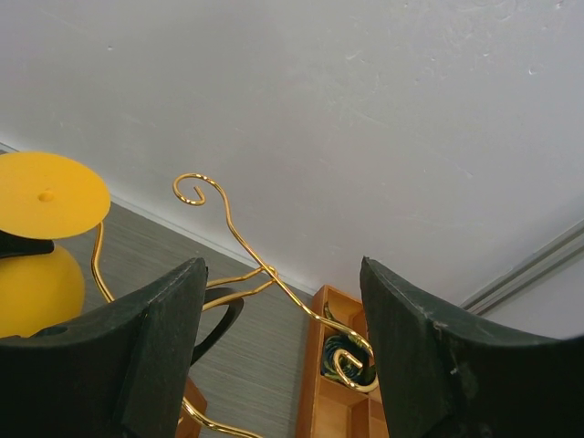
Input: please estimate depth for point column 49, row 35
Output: 472 mm
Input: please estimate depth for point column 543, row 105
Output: 430 mm
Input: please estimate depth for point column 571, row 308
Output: 501 mm
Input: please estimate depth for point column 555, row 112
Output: 433 mm
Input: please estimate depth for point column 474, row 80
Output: 427 mm
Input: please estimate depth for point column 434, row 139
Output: 479 mm
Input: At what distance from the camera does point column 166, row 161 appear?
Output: 566 mm
